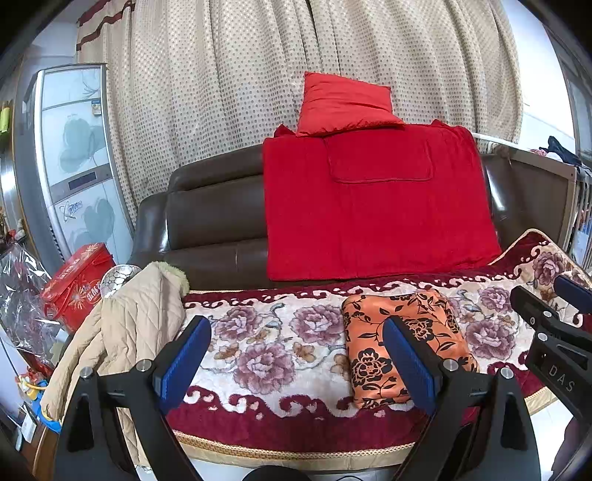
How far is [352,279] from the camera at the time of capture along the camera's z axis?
2.310 ft

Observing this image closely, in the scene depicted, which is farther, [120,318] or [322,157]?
[322,157]

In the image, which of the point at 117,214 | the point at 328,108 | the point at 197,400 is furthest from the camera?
the point at 117,214

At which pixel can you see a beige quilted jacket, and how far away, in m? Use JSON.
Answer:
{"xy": [130, 326], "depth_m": 0.424}

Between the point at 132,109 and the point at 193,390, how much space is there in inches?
53.07

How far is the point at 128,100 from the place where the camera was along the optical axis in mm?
782

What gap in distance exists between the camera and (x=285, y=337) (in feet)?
1.640

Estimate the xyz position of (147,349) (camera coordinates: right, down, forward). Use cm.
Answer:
(-34.4, 22.4, 41.4)

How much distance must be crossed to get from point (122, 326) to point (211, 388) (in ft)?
0.855

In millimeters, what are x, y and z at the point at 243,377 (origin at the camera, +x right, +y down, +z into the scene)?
(-108, 257, 414)

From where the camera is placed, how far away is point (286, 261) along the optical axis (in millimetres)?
735

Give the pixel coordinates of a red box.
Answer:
(78,281)

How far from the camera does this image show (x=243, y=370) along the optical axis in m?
0.433

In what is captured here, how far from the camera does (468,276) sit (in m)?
0.568

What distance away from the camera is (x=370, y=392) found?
295 millimetres

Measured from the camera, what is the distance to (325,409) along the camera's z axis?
0.330 metres

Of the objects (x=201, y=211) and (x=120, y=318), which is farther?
(x=201, y=211)

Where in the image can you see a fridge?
(70, 167)

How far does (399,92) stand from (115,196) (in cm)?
160.8

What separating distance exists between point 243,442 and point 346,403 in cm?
19.9
